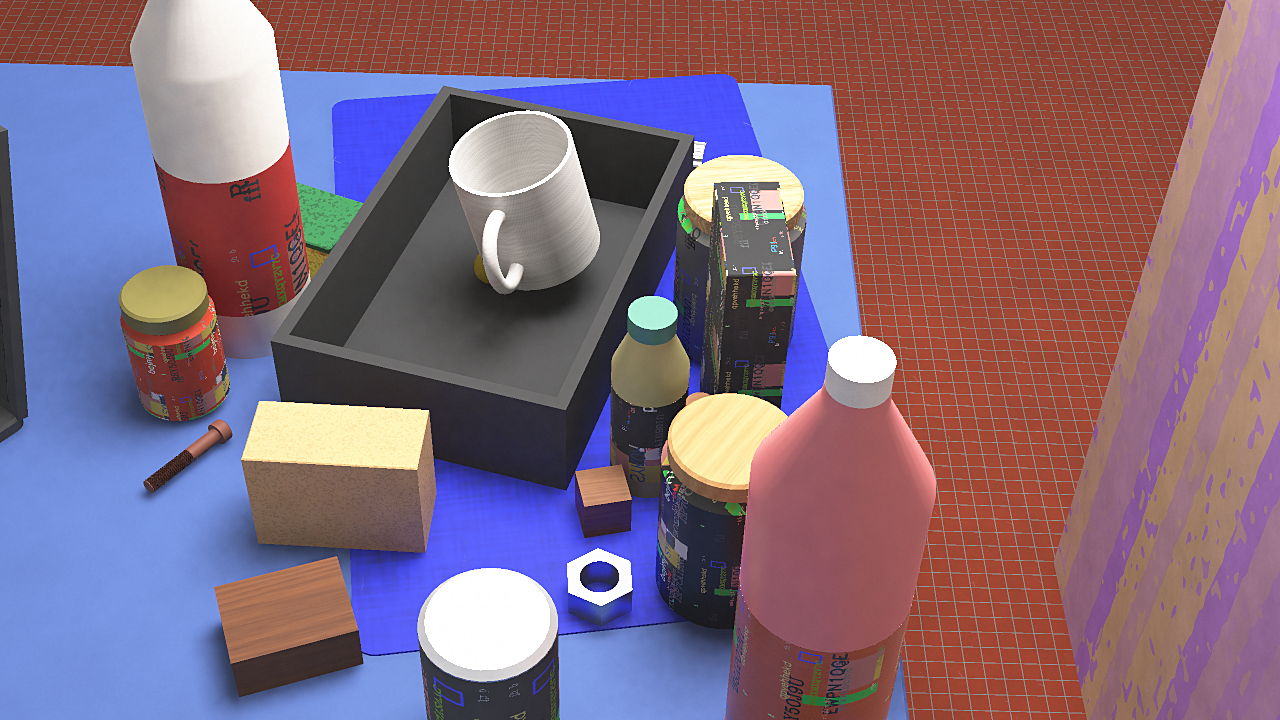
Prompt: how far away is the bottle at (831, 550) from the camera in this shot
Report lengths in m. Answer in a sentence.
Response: Along the camera's viewing axis, the bottle at (831, 550) is 0.762 meters out.

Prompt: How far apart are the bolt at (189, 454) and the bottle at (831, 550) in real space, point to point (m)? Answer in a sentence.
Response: As the crow flies, the bolt at (189, 454) to the bottle at (831, 550) is 0.504 meters.

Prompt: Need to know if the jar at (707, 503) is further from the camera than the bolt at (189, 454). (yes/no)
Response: no

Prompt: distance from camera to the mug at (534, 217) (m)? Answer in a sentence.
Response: Along the camera's viewing axis, the mug at (534, 217) is 1.131 meters out.

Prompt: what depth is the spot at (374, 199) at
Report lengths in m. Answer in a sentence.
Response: The spot at (374, 199) is at a depth of 1.183 meters.

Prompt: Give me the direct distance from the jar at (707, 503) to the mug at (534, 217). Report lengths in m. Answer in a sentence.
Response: Taking depth into account, the jar at (707, 503) and the mug at (534, 217) are 0.285 meters apart.

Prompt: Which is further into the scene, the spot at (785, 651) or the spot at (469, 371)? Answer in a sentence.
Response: Of the two, the spot at (785, 651) and the spot at (469, 371), the farther is the spot at (469, 371).

